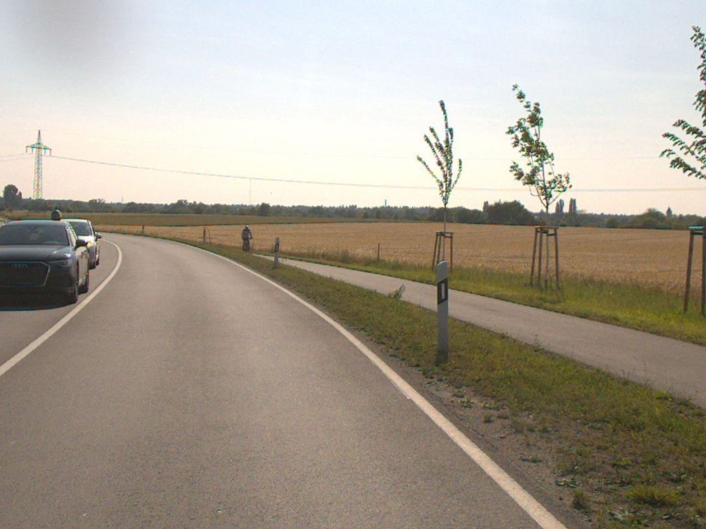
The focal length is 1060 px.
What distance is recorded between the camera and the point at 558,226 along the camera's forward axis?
32.4m

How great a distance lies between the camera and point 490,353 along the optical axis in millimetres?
12426

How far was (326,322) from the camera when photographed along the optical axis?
52.4ft

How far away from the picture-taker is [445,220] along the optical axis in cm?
4164

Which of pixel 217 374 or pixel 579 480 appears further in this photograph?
pixel 217 374

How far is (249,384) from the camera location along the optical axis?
1003 cm

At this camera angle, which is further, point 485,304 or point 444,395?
point 485,304

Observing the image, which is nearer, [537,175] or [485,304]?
[485,304]

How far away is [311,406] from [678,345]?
903 cm

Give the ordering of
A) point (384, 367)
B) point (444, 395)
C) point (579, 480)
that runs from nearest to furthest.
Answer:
point (579, 480)
point (444, 395)
point (384, 367)

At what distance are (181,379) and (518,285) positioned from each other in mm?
21485

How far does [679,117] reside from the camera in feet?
73.4

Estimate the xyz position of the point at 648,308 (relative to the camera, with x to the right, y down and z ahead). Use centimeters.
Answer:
(620, 88, 2311)

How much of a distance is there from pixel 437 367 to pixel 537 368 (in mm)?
1054

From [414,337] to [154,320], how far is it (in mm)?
4324

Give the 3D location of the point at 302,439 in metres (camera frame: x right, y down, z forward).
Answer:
(-0.35, 1.15, 7.40)

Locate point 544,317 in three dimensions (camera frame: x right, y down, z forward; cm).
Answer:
(364, 95, 2075)

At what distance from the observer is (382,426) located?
8050mm

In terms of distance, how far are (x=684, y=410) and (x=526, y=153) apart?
23482 mm

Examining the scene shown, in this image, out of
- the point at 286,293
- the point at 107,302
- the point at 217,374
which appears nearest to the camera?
the point at 217,374

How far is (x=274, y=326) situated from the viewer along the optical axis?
1518 cm

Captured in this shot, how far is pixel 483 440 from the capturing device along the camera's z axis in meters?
7.58

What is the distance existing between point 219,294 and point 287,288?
8.39 feet
